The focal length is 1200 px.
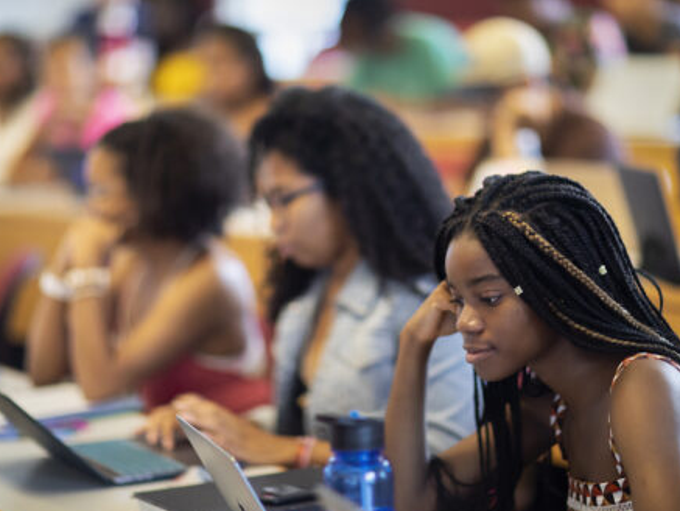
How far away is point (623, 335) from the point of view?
1358mm

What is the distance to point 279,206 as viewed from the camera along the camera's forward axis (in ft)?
6.91

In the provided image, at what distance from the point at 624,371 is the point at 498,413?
0.33 meters

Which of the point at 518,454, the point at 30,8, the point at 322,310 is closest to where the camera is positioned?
the point at 518,454

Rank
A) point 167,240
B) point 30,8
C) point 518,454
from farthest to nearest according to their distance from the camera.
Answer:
1. point 30,8
2. point 167,240
3. point 518,454

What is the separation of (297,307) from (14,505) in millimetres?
687

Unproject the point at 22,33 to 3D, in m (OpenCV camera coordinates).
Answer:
(-1.65, -1.16, 6.30)

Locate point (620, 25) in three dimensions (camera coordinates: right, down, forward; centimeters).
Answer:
(133, -109, 568)

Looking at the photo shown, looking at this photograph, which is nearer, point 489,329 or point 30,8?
point 489,329

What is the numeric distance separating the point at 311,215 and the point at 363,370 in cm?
29

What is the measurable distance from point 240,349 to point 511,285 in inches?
53.3

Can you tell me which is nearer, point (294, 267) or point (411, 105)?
point (294, 267)

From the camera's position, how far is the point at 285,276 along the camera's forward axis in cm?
230

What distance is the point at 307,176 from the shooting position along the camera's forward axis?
2.09 m

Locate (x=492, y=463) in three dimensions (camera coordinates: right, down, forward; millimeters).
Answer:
(209, 284, 1650)

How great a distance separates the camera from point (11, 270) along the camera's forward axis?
10.5 feet

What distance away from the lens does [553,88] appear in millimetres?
4115

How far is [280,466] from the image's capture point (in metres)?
1.88

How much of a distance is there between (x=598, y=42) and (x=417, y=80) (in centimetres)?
88

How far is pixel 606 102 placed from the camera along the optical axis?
5.43m

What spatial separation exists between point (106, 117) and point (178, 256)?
3.25 m

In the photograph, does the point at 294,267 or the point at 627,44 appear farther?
the point at 627,44

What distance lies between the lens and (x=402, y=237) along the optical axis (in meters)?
2.02
